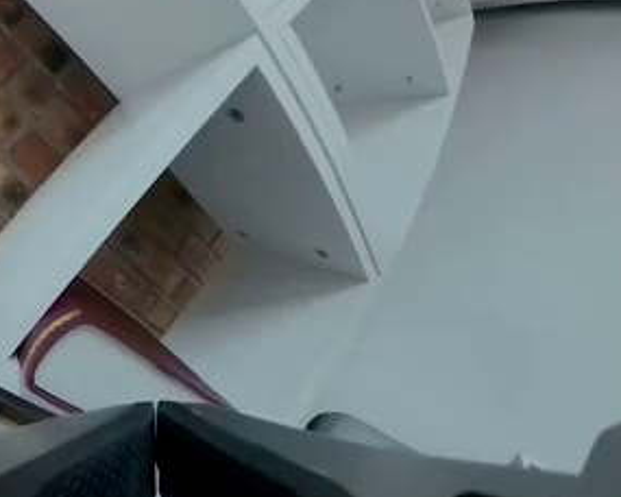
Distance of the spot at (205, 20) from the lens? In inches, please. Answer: 8
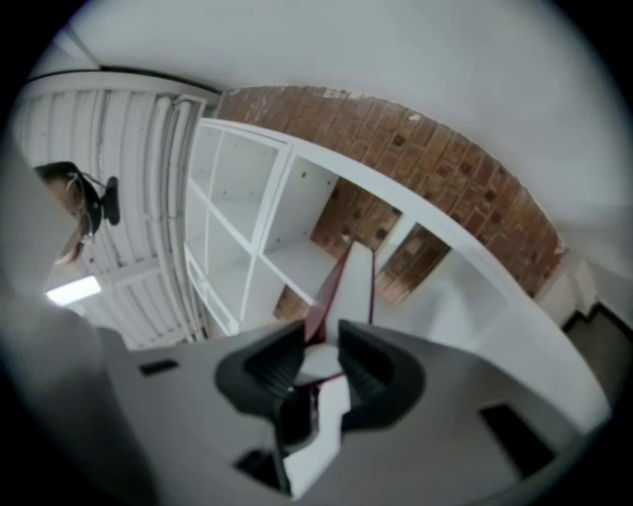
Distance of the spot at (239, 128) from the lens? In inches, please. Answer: 12
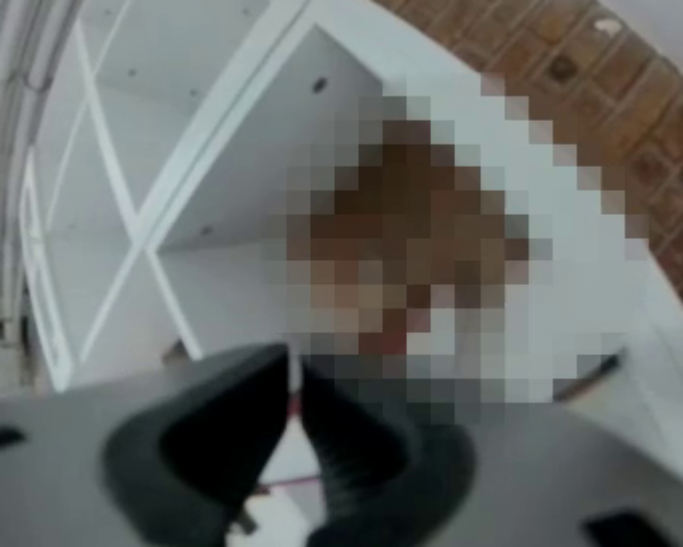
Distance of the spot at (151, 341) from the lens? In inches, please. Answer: 22
